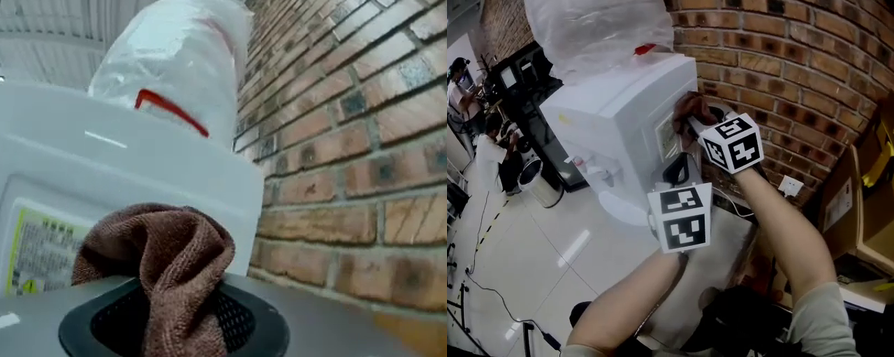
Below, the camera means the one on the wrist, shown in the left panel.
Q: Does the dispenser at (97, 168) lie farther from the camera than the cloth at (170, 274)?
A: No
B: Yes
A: B: Yes
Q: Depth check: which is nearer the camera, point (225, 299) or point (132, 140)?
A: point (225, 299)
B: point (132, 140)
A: A: point (225, 299)
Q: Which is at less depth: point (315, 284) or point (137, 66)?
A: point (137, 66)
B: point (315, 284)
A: A: point (137, 66)
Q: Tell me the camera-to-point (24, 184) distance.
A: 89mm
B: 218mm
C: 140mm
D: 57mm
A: D: 57mm
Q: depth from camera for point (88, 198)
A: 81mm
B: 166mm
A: A: 81mm
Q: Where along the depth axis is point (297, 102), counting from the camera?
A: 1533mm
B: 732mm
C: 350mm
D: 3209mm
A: C: 350mm
